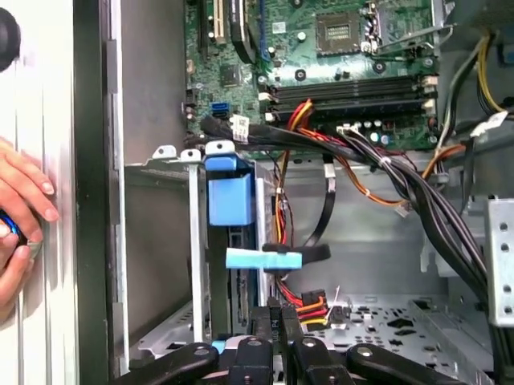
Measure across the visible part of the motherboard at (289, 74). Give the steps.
True size ≈ 24.1 cm
Edges: (187, 74), (436, 74)
Size in pixels = 436 − 187 = 249 px
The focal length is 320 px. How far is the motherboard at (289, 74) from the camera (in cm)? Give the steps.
Distance from the camera = focal length × true size / size in pixels = 320 × 24.1 / 249 = 31.0 cm
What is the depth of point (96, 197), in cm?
17.8
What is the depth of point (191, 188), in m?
0.189
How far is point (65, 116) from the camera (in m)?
0.383
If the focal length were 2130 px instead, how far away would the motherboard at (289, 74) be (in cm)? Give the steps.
Distance from the camera = focal length × true size / size in pixels = 2130 × 24.1 / 249 = 206.2 cm
